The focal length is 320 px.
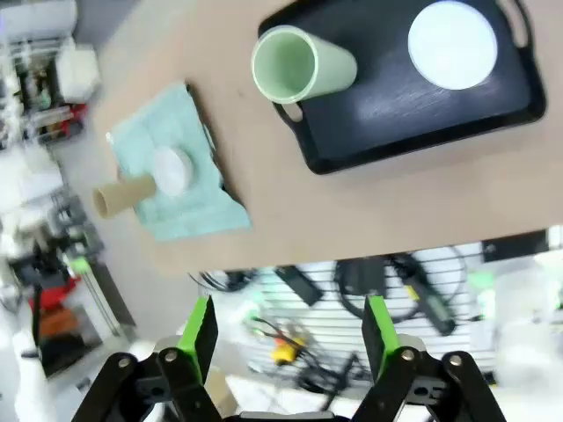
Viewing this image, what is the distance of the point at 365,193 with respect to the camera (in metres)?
0.513

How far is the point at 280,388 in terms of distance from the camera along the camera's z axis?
3.318 ft

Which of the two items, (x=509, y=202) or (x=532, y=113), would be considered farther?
(x=509, y=202)

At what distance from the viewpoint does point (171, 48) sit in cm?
61.4

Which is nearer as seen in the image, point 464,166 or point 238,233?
point 464,166

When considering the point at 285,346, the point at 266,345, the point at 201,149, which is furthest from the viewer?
the point at 266,345

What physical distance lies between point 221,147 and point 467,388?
0.624 m

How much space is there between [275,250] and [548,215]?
51.6cm

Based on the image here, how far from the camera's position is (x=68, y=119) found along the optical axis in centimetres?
253.6

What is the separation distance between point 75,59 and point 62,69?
14.3 centimetres

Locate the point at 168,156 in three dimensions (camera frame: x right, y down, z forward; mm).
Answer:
(-259, -135, 666)

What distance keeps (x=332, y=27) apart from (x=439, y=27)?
0.179 metres

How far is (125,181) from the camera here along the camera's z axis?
0.702m

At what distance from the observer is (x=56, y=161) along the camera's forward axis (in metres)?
3.379

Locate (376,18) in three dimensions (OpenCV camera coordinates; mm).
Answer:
(134, -293, 391)

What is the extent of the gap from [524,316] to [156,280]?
292.5 centimetres

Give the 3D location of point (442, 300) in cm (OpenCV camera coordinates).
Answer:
(35.4, 18.5, 64.3)

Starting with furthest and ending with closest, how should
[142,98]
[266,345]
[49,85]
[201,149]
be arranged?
[49,85]
[266,345]
[142,98]
[201,149]

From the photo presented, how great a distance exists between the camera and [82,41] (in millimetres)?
2218

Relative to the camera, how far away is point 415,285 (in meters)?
0.635

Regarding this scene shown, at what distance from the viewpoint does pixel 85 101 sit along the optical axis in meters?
2.468

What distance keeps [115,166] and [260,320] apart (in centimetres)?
65.7

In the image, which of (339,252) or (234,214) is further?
(234,214)
